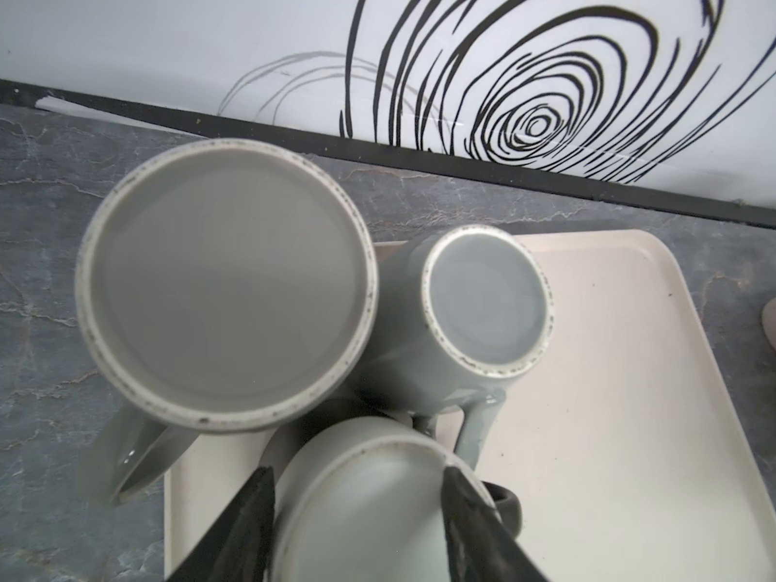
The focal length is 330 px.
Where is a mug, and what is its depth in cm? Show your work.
Position in the image: (226, 265)
Endpoints: (225, 139), (228, 432)
Size in pixels = sqrt((228 - 225)**2 + (432 - 139)**2) = 293 px
Real size ~ 7.4 cm
Distance from the camera = focal length * real size / size in pixels = 330 * 7.4 / 293 = 8.3 cm
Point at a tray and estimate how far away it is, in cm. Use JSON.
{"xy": [618, 447], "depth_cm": 22.5}
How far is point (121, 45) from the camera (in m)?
0.209
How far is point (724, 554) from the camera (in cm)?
22.1
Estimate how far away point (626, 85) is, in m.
0.242
